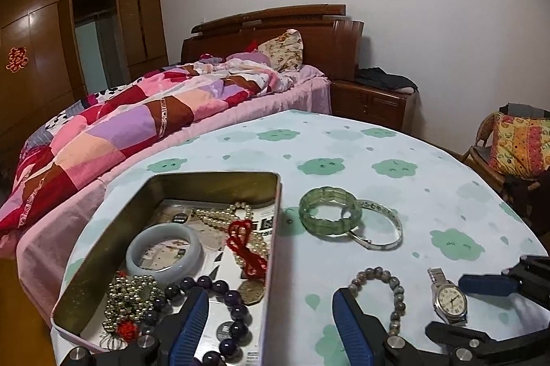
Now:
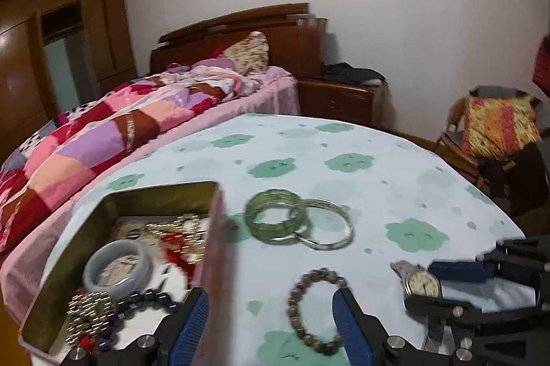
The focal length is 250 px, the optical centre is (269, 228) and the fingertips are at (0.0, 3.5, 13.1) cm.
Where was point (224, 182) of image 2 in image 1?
[281, 174]
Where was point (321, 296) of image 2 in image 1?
[375, 294]
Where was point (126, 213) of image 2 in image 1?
[171, 197]
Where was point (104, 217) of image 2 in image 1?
[148, 198]
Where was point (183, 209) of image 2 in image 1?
[233, 197]
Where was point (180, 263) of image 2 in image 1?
[238, 252]
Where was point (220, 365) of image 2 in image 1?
[279, 357]
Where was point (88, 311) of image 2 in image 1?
[132, 294]
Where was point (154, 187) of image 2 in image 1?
[206, 173]
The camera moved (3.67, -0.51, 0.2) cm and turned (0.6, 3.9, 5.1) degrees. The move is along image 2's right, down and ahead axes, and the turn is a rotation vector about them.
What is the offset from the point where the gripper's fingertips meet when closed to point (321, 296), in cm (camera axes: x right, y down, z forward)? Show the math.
In image 1: (375, 294)
Lens distortion: too large to triangulate
Estimated depth ≈ 18.5 cm
Right of the camera ≈ 4.1 cm
Down from the camera ≈ 5.3 cm
From the fingertips = (right, down, depth) - fingertips = (4.1, 5.3, 18.5) - (0.0, 3.5, 13.1) = (4.1, 1.8, 5.4) cm
Between the fingers? no
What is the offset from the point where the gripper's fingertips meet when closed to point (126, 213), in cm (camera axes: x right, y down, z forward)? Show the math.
In image 1: (171, 197)
Lens distortion: too large to triangulate
Estimated depth ≈ 26.6 cm
Right of the camera ≈ -17.3 cm
Down from the camera ≈ -1.7 cm
From the fingertips = (right, down, depth) - fingertips = (-17.3, -1.7, 26.6) - (0.0, 3.5, 13.1) = (-17.3, -5.2, 13.5) cm
Between the fingers? no
